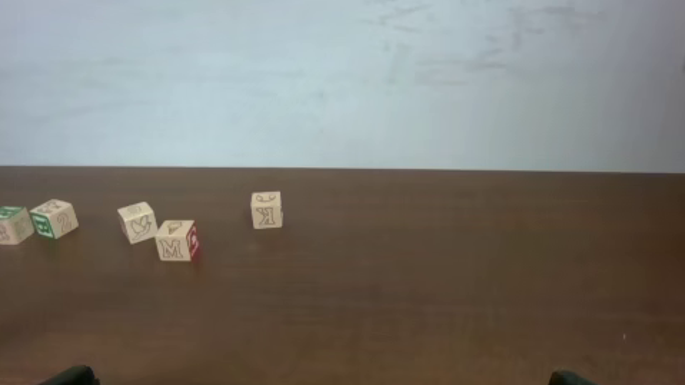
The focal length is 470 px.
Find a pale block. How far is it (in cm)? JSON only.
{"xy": [55, 218], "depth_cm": 48.8}
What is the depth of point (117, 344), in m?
0.352
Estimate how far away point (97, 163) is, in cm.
67.4
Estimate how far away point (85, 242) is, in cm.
48.7
